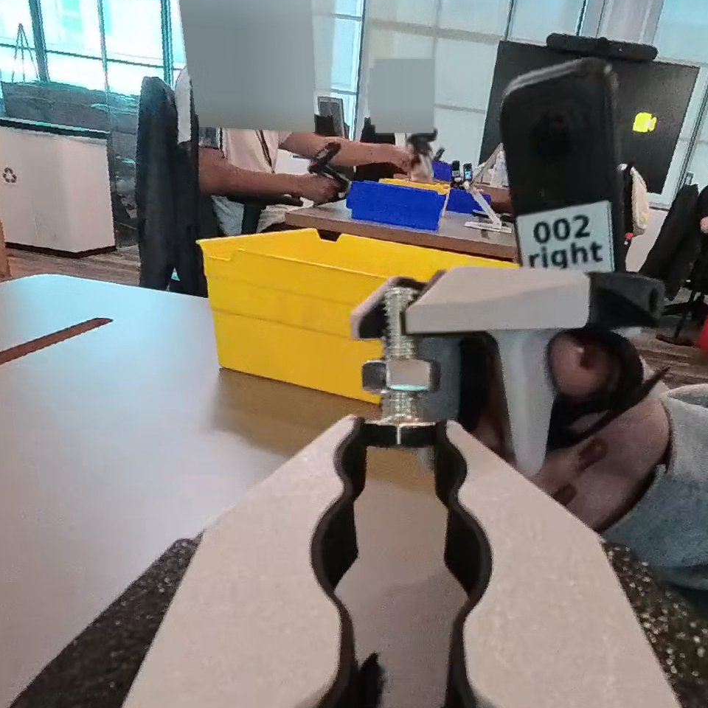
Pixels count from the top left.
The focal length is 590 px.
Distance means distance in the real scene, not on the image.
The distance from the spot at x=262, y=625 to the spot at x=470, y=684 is three centimetres.
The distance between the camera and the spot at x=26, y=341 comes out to fifty-five centimetres.
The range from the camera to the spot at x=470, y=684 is six centimetres.
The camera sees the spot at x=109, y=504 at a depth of thirty-one centimetres.
